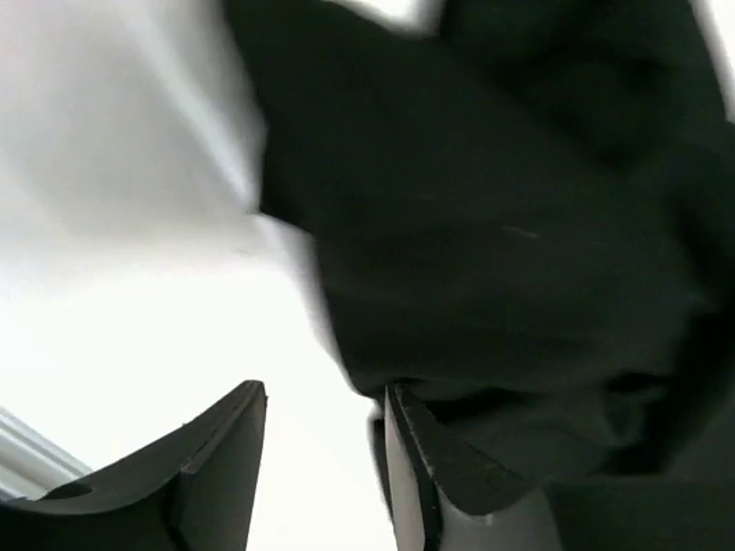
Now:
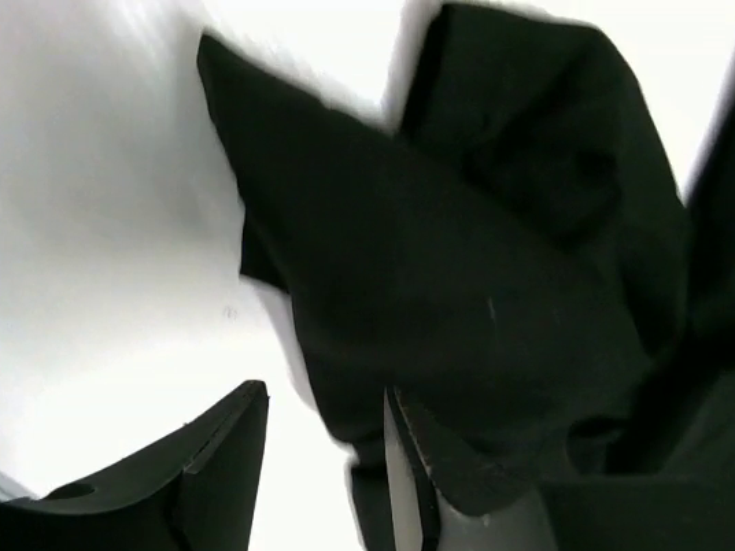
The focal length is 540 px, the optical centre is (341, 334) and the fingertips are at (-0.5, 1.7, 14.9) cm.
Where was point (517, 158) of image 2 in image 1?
[551, 62]
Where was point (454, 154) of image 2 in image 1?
[487, 58]
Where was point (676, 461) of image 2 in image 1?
[717, 427]
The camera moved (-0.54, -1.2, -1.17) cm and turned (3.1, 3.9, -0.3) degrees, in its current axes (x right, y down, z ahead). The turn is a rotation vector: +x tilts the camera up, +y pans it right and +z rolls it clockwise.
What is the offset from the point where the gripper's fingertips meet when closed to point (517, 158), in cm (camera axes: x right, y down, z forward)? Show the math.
In image 1: (551, 62)
Lens distortion: small
Without the rotation = (551, 62) rotated by (-3.1, -3.9, 0.3) degrees = (506, 104)
Disparity in y = 104 − 158 = -54 px
Pixels from centre = 104 − 334 = -230 px
Depth = (focal length × move down − pixels from centre × move ahead) / disparity = (540 × (-1.2) − (-230) × (-1.17)) / (-54) = (-648 − 269.1) / (-54) = -917.1 / (-54) = 17.0 cm
Right of the camera = (x − centre x) × depth / focal length = (517 − 341) × 17.0 / 540 = 5.5 cm
Down from the camera = (y − centre y) × depth / focal length = (158 − 334) × 17.0 / 540 = -5.5 cm
From the fingertips = (right, down, depth) − fingertips = (5.5, -5.5, 17.0) − (-0.5, 1.7, 14.9) = (6.0, -7.2, 2.1) cm
Would the fingertips close on that exact spot? no
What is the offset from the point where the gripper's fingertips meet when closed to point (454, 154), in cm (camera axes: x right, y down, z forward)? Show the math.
In image 1: (487, 58)
Lens distortion: small
Without the rotation = (487, 58) rotated by (-3.1, -3.9, 0.3) degrees = (446, 98)
Disparity in y = 98 − 154 = -56 px
Pixels from centre = 98 − 334 = -236 px
Depth = (focal length × move down − pixels from centre × move ahead) / disparity = (540 × (-1.2) − (-236) × (-1.17)) / (-56) = (-648 − 276.12) / (-56) = -924.12 / (-56) = 16.5 cm
Right of the camera = (x − centre x) × depth / focal length = (454 − 341) × 16.5 / 540 = 3.5 cm
Down from the camera = (y − centre y) × depth / focal length = (154 − 334) × 16.5 / 540 = -5.5 cm
From the fingertips = (right, down, depth) − fingertips = (3.5, -5.5, 16.5) − (-0.5, 1.7, 14.9) = (4.0, -7.2, 1.6) cm
Would the fingertips close on that exact spot? no
